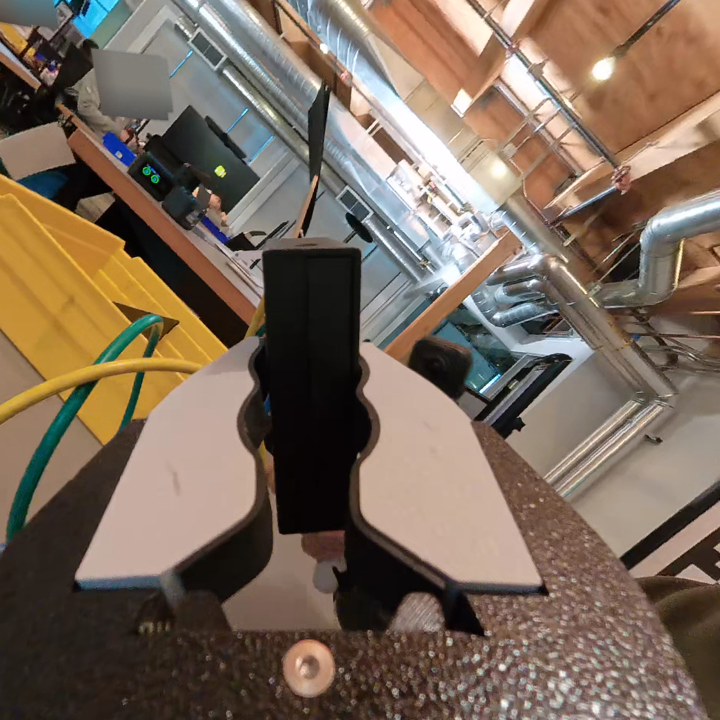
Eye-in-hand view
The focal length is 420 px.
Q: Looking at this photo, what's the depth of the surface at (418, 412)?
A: Roughly 9.7cm.
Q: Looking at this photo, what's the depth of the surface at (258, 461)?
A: Roughly 7.9cm.
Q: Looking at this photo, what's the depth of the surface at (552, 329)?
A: Roughly 522.8cm.
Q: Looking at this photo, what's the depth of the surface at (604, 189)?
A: Roughly 337.4cm.
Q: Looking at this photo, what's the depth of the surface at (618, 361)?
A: Roughly 379.4cm.
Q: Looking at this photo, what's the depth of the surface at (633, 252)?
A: Roughly 375.7cm.
